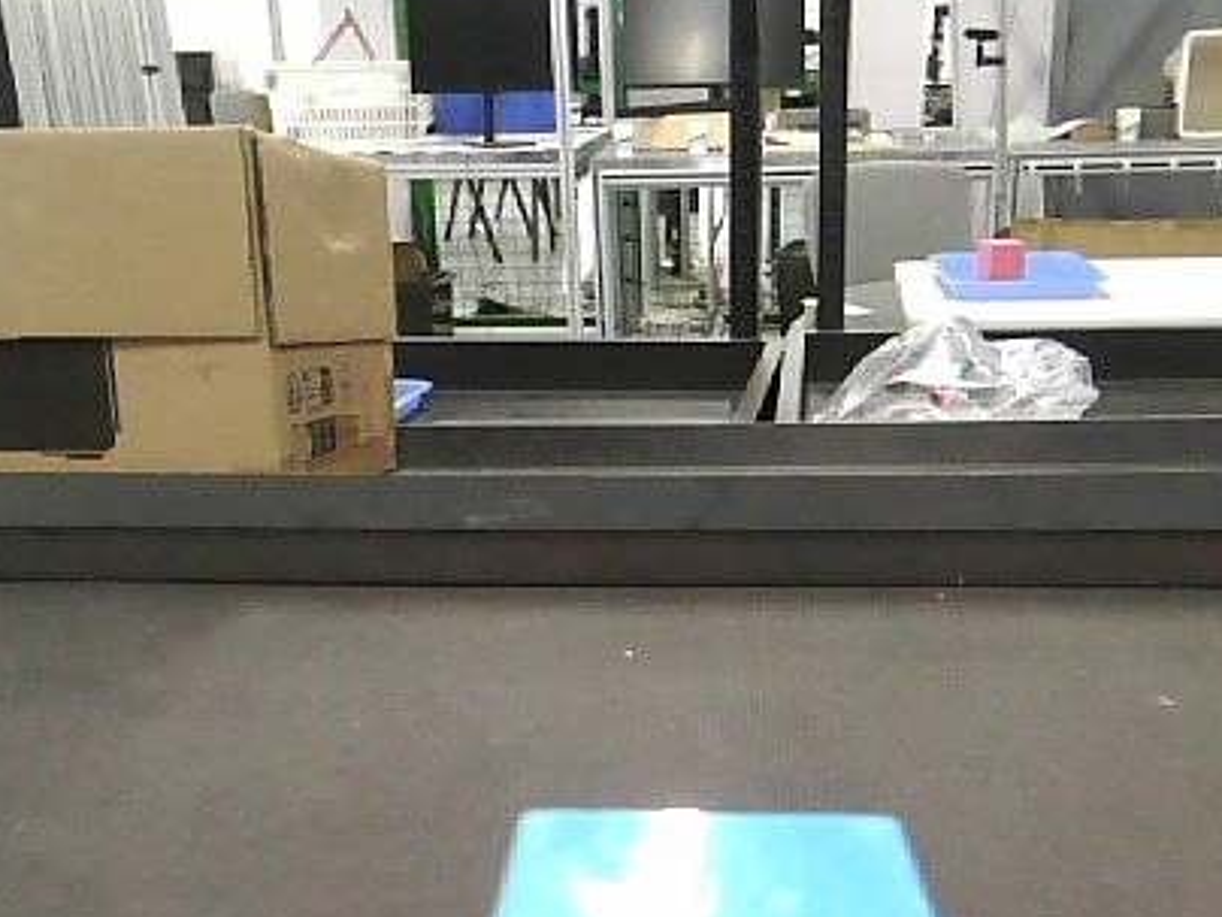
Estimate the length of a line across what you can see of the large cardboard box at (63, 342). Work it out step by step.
Actual size ≈ 21.3 cm
Edge pixels: (63, 131), (63, 467)
Apparent size = 467 - 131 = 336 px
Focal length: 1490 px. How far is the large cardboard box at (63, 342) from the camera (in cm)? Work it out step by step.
Distance = focal length · actual size / apparent size = 1490 · 21.3 / 336 = 94.5 cm
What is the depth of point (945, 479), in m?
0.923
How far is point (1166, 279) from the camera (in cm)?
219.6
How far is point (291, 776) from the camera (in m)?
0.747
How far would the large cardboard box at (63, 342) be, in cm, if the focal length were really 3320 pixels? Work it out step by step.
Distance = focal length · actual size / apparent size = 3320 · 21.3 / 336 = 210.5 cm
